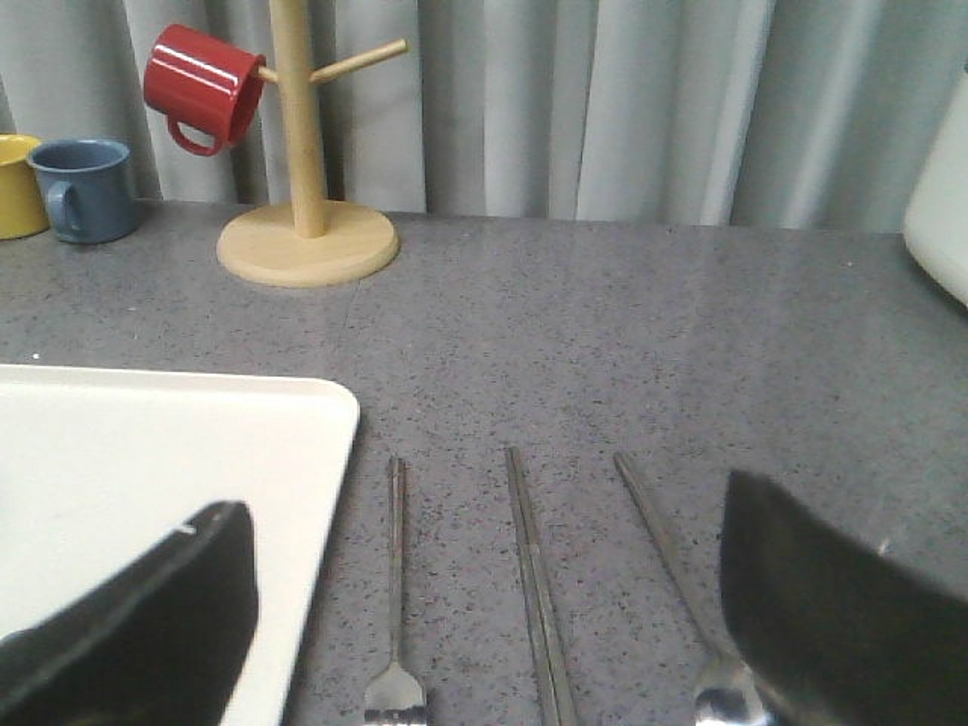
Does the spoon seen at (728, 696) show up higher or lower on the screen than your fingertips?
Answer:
lower
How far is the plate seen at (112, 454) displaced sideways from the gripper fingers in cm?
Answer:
left: 21
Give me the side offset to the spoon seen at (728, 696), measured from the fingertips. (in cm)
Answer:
right: 10
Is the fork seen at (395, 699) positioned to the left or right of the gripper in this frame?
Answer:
left
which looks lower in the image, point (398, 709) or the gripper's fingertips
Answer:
point (398, 709)
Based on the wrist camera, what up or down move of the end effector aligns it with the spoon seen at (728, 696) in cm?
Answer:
down: 17
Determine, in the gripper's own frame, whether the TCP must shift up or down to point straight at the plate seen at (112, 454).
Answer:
down
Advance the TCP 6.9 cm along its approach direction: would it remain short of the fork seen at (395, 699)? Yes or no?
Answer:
yes
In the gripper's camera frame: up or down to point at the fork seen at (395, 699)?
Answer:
down
